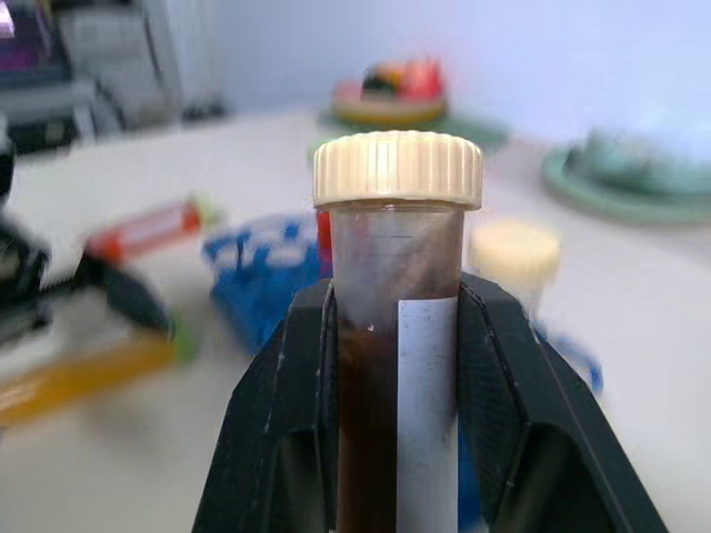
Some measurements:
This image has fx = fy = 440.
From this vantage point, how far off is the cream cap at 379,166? Estimated at 7.5 cm.
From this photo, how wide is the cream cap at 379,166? Best guess: 1.2 cm.
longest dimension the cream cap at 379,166 Roughly 3.2 cm at its longest.
